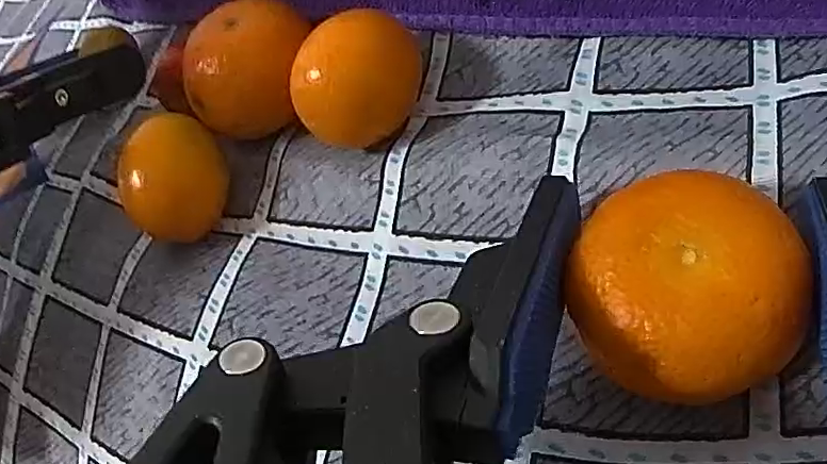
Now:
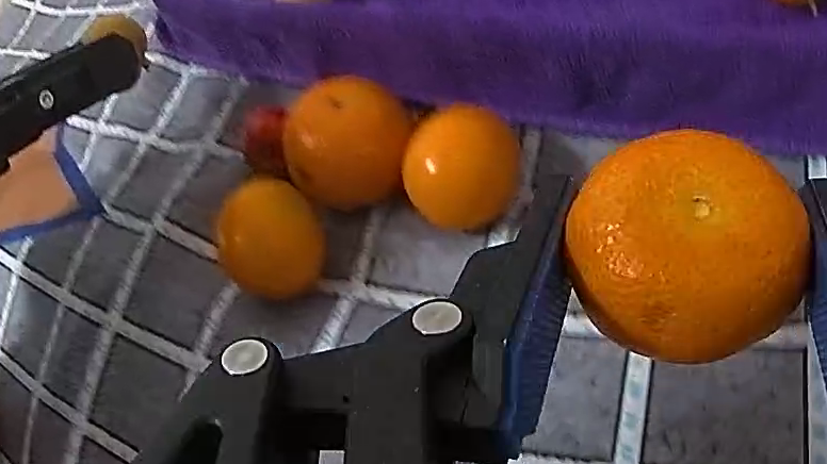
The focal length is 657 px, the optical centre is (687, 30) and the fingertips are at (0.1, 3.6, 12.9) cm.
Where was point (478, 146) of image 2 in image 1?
[367, 51]
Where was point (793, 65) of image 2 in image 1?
out of view
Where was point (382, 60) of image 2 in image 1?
out of view
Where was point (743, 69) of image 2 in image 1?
out of view
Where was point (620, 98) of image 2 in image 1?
out of view
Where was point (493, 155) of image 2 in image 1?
[386, 61]
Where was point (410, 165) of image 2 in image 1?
[296, 77]
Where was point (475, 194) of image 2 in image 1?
[364, 103]
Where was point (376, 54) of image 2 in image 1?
out of view
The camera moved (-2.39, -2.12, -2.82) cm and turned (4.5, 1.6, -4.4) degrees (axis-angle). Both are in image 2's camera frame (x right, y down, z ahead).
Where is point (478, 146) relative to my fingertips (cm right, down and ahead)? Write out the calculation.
In image 1: (367, 51)
Lens distortion: too large to triangulate
Depth ≈ 16.2 cm
Right of the camera ≈ -5.4 cm
Down from the camera ≈ 3.0 cm
Offset = (right, down, depth) - fingertips = (-5.4, 3.0, 16.2) - (0.1, 3.6, 12.9) = (-5.5, -0.6, 3.3) cm
Between the fingers? no
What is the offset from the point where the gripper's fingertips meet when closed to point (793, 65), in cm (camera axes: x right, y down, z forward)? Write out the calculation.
In image 1: out of view, so can't triangulate
Depth ≈ 16.6 cm
Right of the camera = (x - centre x) · depth / focal length = (793 - 687) · 16.6 / 657 = 2.7 cm
Down from the camera = (y - centre y) · depth / focal length = (65 - 30) · 16.6 / 657 = 0.9 cm
Offset = (right, down, depth) - fingertips = (2.7, 0.9, 16.6) - (0.1, 3.6, 12.9) = (2.6, -2.7, 3.7) cm
Between the fingers? no
